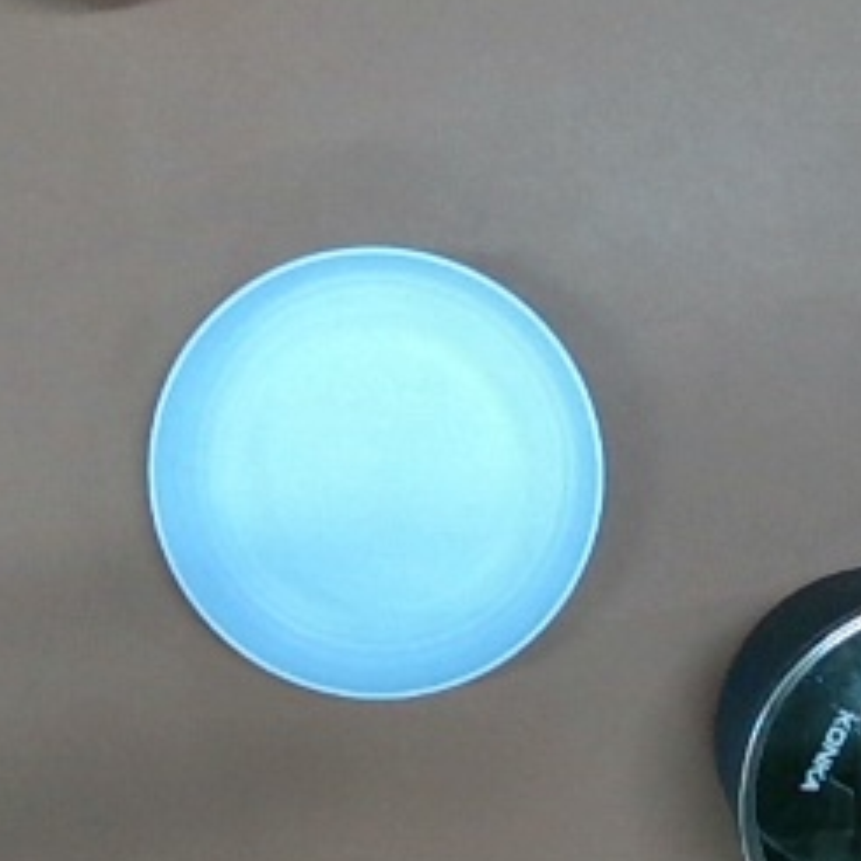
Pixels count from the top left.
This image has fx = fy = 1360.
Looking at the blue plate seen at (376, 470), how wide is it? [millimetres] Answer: 202 mm
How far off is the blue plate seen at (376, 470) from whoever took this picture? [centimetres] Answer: 61.7 cm
